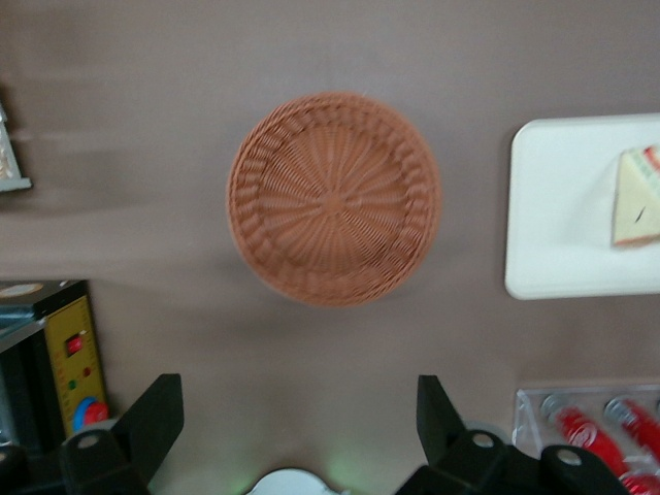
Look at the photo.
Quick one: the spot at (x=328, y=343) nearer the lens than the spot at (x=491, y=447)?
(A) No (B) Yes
A

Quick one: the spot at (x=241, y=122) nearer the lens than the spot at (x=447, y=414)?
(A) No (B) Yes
A

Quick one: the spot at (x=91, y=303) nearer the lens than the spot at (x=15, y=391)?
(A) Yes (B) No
B

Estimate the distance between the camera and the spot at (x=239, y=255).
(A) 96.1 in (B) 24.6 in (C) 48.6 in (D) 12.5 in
B

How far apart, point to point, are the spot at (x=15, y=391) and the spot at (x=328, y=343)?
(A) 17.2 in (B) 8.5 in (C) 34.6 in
A

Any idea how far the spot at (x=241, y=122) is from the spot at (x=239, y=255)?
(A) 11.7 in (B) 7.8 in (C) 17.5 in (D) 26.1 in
B

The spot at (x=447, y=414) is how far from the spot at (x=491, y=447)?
0.7 in

